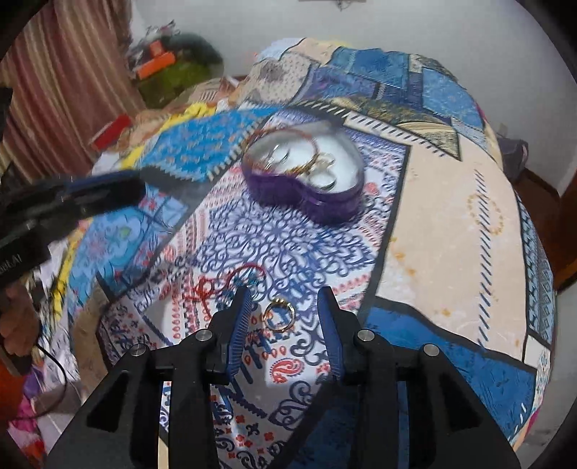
How much jaw opening does the purple heart-shaped jewelry box require? No need to be exact.
Answer: 9 centimetres.
I want to know how far the purple heart-shaped jewelry box is from the camera. No need to be exact.
Answer: 16 centimetres.
